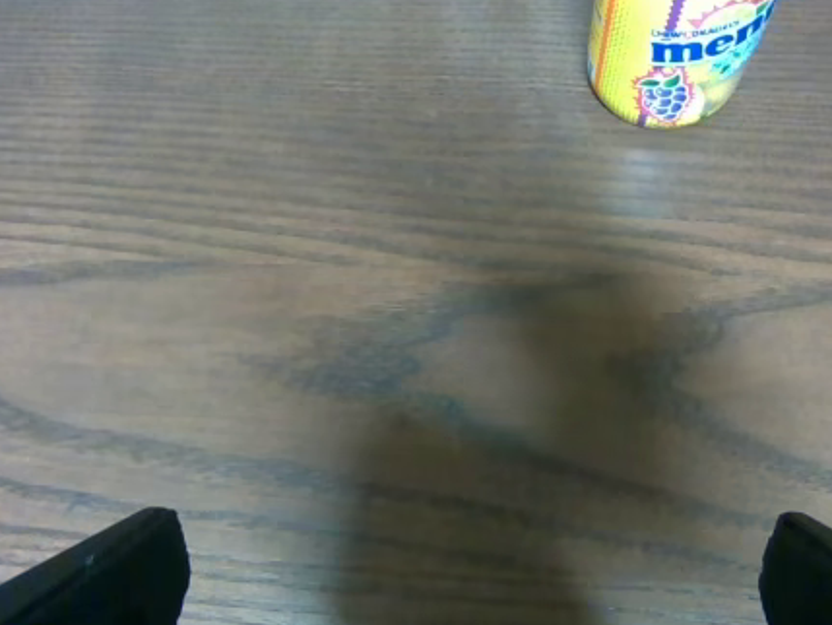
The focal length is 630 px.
pointing at the yellow can: required horizontal and vertical move
Answer:
right by 6.4 centimeters; up by 7.0 centimeters
How far forward until the jaws are level with the yellow can?
Answer:
13.6 centimeters
